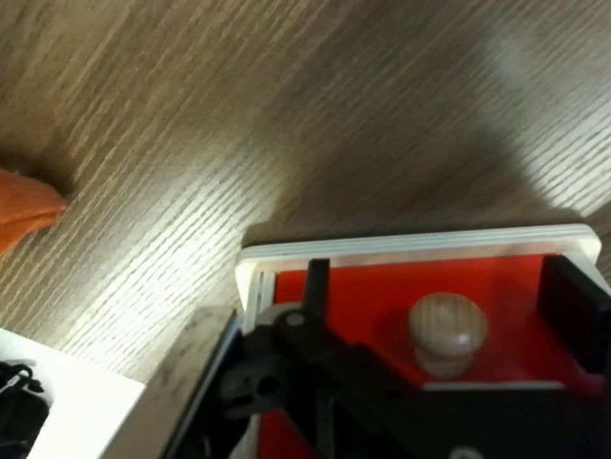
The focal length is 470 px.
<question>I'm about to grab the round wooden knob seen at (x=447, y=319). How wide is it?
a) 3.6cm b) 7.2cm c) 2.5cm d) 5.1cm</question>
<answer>c)</answer>
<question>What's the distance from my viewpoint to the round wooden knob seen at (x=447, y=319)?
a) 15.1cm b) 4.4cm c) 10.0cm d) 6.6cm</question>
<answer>a)</answer>
